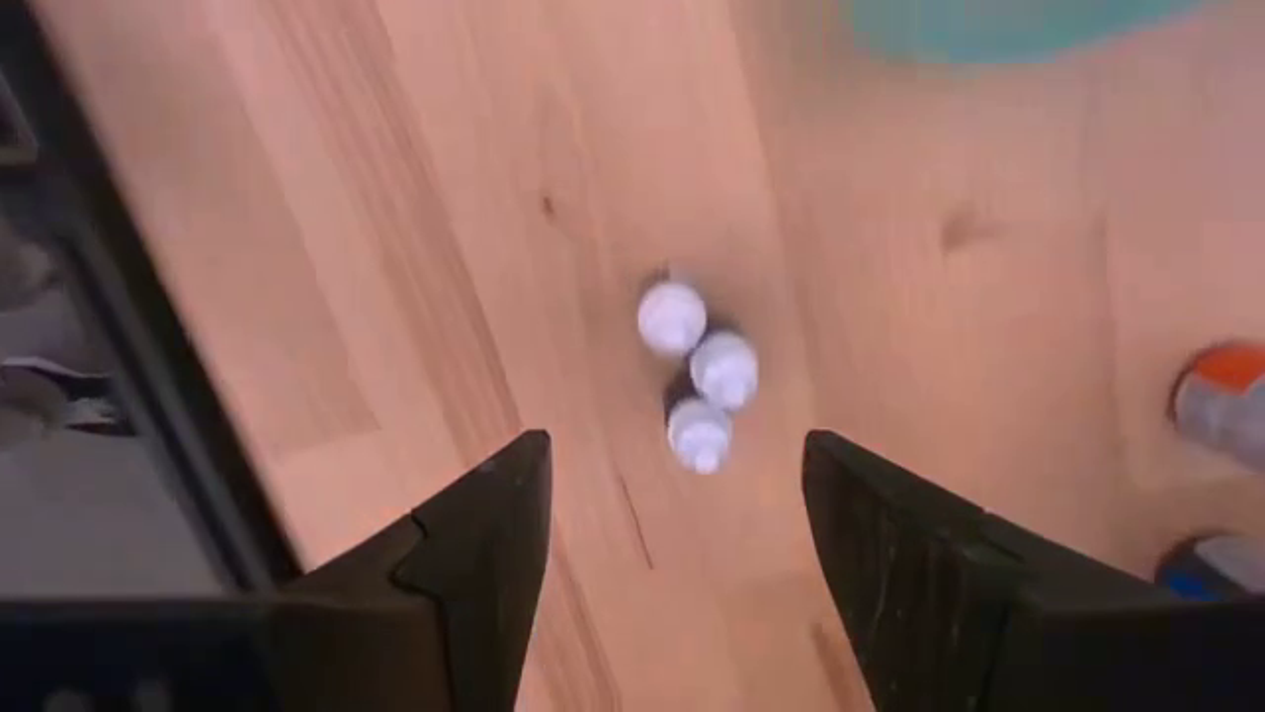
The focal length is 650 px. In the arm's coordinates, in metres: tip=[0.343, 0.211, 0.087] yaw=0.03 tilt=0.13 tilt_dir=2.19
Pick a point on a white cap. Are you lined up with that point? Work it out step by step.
White cap: at (700, 428)
Spot straight below the gripper: (687, 371)
Gap right in the picture ≈ 0.004 m
Gap up in the picture ≈ -0.015 m
Picture right, in the arm's axes = (cos(yaw), sin(yaw)) = (cos(0.03), sin(0.03)) = (1.000, 0.030)
Picture up, in the arm's axes = (-sin(yaw), cos(yaw)) = (-0.030, 1.000)
Move = gap right · picture right + gap up · picture up = 0.004 · (1.000, 0.030) + (-0.015) · (-0.030, 1.000) = (0.004, -0.015) m
Goal = tip + move = (0.343, 0.211) + (0.004, -0.015) = (0.347, 0.196) m
Length of the move = √(0.004² + (-0.015)²) = 0.016 m
Lined up (within 0.02 m)? 0.016 < 0.02, so yes
